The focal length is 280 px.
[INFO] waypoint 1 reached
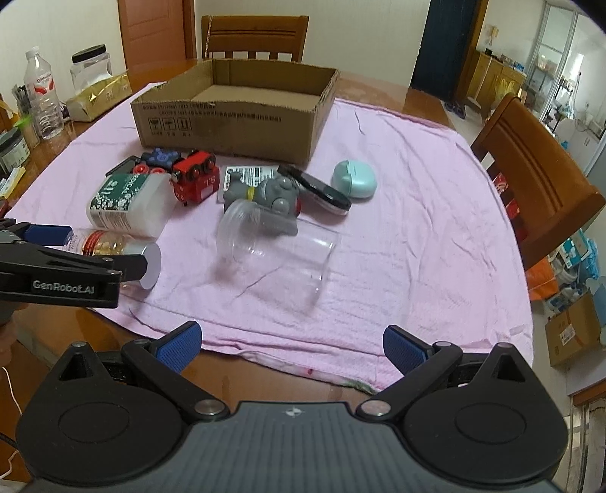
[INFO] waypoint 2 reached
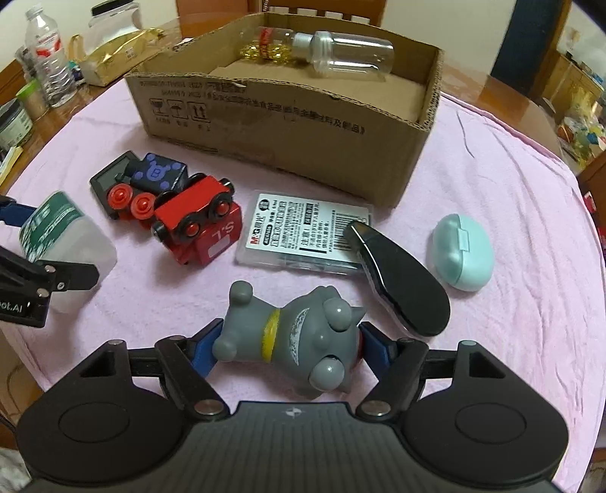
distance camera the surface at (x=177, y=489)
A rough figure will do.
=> The surface at (x=177, y=489) sits about 3 cm away.
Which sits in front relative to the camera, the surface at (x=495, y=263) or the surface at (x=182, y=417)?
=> That would be the surface at (x=182, y=417).
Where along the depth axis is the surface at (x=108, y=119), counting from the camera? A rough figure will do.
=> Close to 27 cm.
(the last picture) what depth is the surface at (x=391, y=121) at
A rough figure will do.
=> It's 13 cm away.
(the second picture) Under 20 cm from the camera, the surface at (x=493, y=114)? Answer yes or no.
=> No
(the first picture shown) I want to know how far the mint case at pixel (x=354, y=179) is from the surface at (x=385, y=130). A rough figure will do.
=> roughly 20 cm
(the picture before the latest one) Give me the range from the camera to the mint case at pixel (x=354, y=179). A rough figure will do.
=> About 30 cm.
